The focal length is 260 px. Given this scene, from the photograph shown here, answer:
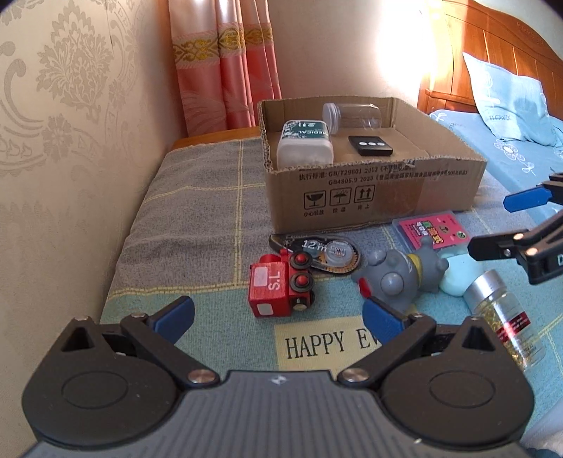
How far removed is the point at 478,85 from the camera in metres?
0.736

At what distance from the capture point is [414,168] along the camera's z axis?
0.718 ft

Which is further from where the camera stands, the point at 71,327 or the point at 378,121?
the point at 378,121

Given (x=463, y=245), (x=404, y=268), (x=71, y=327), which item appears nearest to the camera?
(x=71, y=327)

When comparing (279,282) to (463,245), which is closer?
(279,282)

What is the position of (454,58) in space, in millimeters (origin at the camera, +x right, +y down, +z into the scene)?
(753, -762, 733)

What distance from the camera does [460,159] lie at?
0.213 metres

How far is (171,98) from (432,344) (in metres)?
0.597

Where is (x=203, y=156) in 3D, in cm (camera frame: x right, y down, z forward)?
(-11.8, -12.6, 38.7)

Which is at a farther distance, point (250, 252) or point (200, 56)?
point (200, 56)

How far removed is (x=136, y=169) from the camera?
345 millimetres

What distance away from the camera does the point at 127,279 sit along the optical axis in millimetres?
230

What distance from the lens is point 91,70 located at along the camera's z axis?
203 millimetres

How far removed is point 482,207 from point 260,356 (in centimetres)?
33.8

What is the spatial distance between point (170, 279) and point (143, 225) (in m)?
0.094

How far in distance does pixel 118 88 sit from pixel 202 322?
13.07 inches

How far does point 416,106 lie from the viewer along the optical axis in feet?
3.276

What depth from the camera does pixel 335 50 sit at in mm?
895

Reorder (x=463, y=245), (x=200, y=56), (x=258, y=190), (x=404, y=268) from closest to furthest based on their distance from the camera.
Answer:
(x=404, y=268)
(x=463, y=245)
(x=258, y=190)
(x=200, y=56)

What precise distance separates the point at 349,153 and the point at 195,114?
37.9 cm

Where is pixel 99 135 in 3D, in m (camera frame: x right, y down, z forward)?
(-0.215, -0.122, 0.245)

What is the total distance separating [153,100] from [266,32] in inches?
17.91

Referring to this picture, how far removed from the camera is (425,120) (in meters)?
0.328
